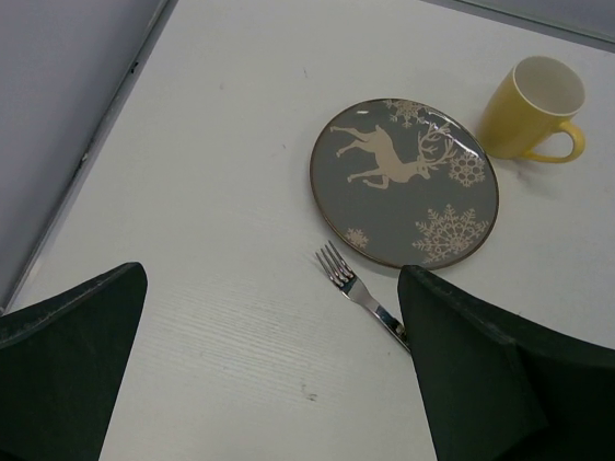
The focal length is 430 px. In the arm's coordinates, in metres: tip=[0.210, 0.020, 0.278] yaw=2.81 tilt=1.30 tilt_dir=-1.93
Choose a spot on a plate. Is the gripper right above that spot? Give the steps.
Plate: at (404, 180)
Where the gripper would land: (254, 360)
Error right in the image ≈ 0.162 m
Error up in the image ≈ 0.196 m
Image right, in the arm's axes = (cos(yaw), sin(yaw)) = (cos(2.81), sin(2.81)) = (-0.946, 0.326)
Image up, in the arm's axes = (-sin(yaw), cos(yaw)) = (-0.326, -0.946)
Move = error right × image right + error up × image up = 0.162 × (-0.946, 0.326) + 0.196 × (-0.326, -0.946) = (-0.217, -0.133) m
New position = tip + move = (0.210, 0.020) + (-0.217, -0.133) = (-0.007, -0.113) m
Length of the move = √((-0.217)² + (-0.133)²) = 0.255 m
Lined up (within 0.02 m)? 0.255 ≥ 0.02, so no
